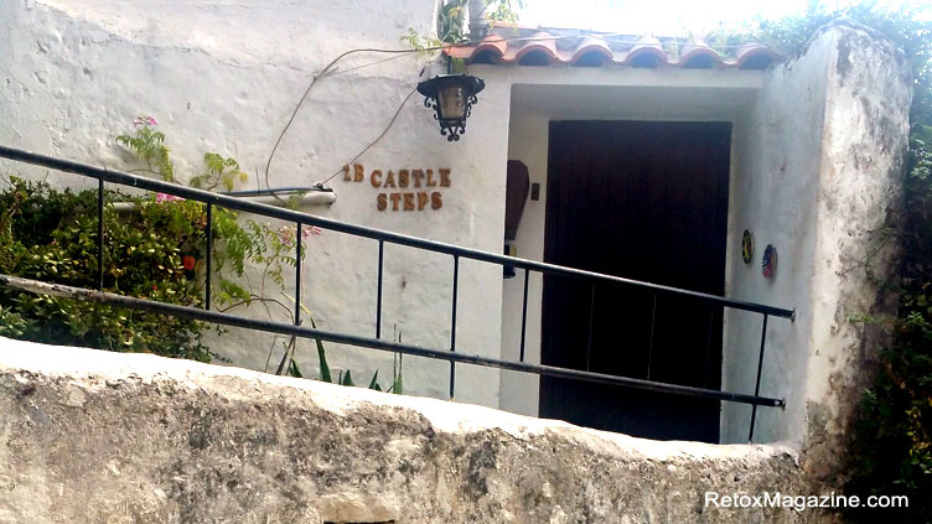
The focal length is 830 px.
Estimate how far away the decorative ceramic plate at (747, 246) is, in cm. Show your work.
Edge pixels: (747, 229), (747, 263)
Actual size ≈ 22.0 cm
Size in pixels = 263 - 229 = 34 px
Distance = focal length × actual size / size in pixels = 830 × 22.0 / 34 = 537.1 cm
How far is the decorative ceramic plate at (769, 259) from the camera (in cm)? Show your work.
Edge pixels: (772, 244), (767, 278)
Actual size ≈ 19.3 cm
Size in pixels = √((772 - 767)² + (278 - 244)²) = 34 px
Distance = focal length × actual size / size in pixels = 830 × 19.3 / 34 = 471.1 cm
